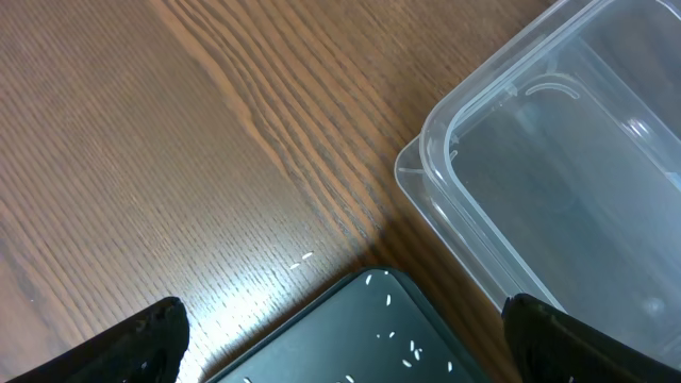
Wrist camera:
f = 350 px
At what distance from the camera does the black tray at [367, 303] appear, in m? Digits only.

0.216

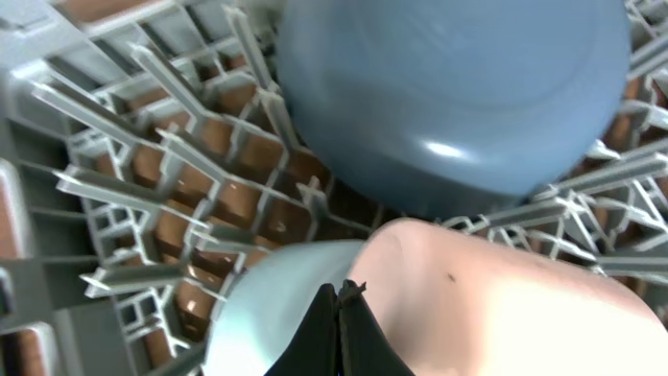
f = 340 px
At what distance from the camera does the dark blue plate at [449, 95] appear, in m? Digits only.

0.156

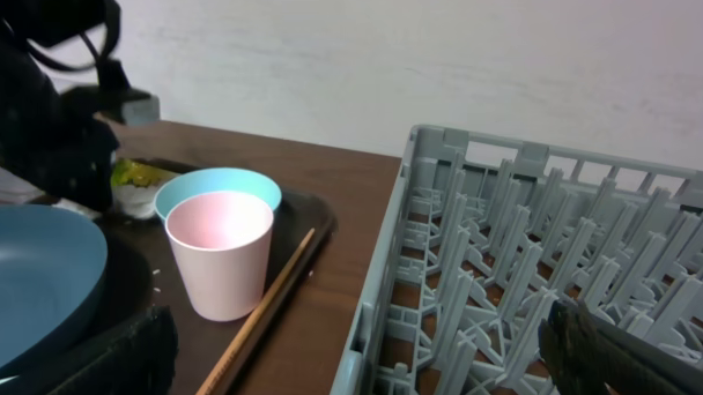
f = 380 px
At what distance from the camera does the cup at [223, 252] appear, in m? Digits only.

0.239

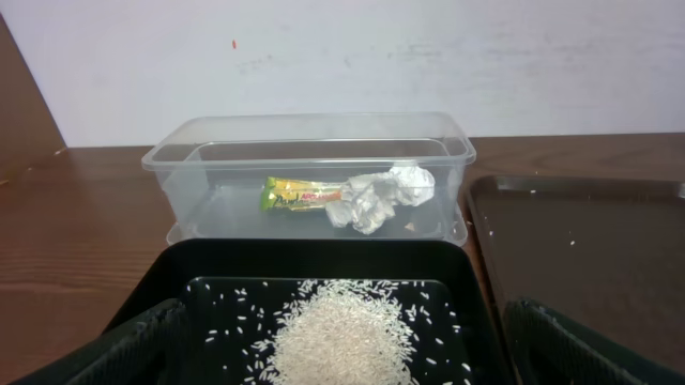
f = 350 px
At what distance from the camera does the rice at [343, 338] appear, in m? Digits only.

0.273

